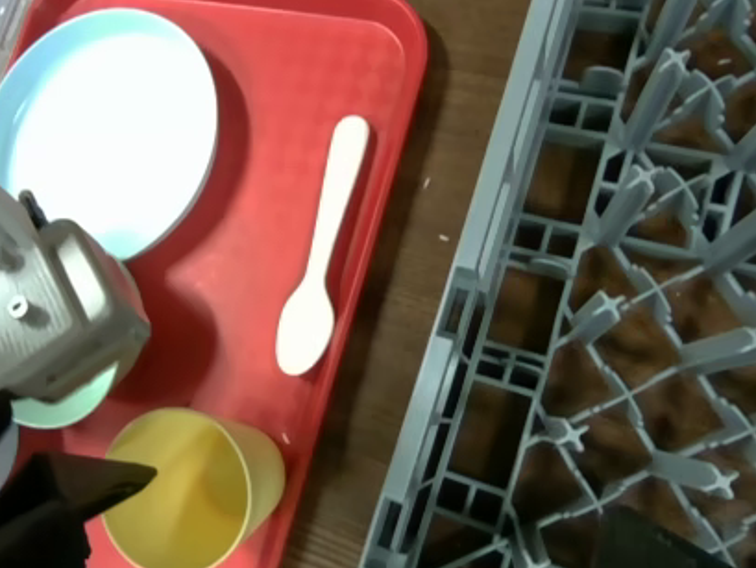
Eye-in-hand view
From the fingertips, the distance to the grey rack seen at (x=712, y=259) comes to 10.8 inches.
